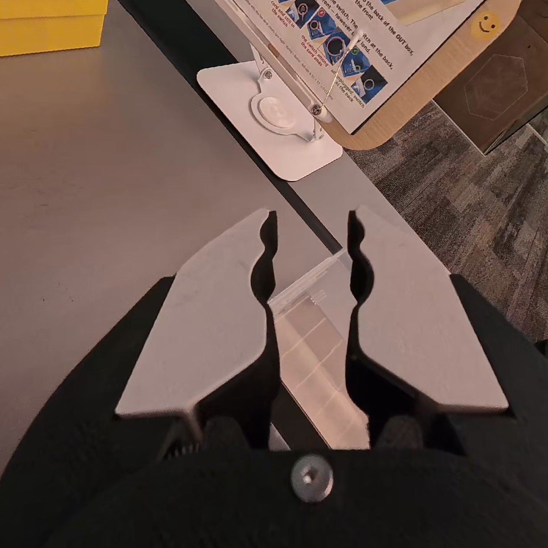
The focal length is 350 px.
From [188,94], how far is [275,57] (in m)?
0.168

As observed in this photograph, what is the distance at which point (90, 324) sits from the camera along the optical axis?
34.8 cm

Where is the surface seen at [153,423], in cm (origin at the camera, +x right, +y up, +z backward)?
(-2.0, -2.5, -6.8)

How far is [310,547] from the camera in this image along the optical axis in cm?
4.8

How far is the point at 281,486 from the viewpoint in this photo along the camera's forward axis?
54 mm

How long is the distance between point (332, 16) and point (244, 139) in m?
0.208

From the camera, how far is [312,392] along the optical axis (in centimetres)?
40.1

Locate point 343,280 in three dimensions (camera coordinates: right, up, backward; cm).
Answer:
(9.9, -0.5, -47.9)

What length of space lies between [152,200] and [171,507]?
0.401 metres

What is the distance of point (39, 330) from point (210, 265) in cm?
29.5

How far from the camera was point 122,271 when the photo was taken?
0.375 meters

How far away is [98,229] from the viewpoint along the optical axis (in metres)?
0.382

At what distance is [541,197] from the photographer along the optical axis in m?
2.472

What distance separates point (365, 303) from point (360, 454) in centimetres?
3.7

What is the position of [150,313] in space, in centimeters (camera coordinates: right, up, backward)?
(-2.8, -0.8, -8.9)

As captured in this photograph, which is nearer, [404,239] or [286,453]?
[286,453]

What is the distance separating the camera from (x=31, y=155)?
384 mm

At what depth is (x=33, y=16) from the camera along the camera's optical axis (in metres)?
0.384
